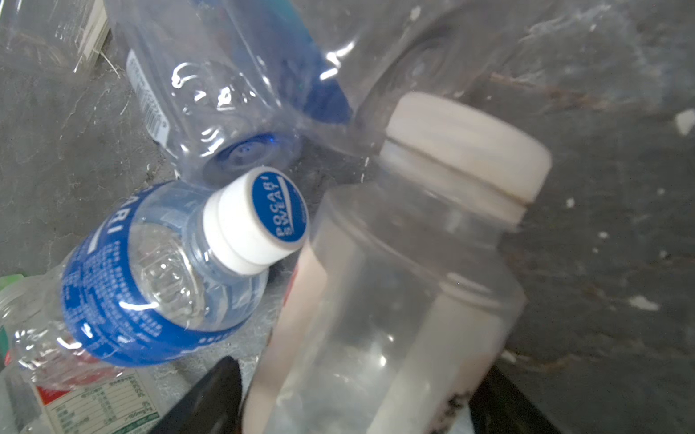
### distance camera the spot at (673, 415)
About 8.2 centimetres.

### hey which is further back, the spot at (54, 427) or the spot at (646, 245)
The spot at (54, 427).

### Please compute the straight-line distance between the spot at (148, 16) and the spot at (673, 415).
About 19.4 centimetres.

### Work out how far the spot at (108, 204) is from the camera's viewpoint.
About 22.5 centimetres.

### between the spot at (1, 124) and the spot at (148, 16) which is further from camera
The spot at (1, 124).

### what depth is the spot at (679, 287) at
About 7.9 centimetres.

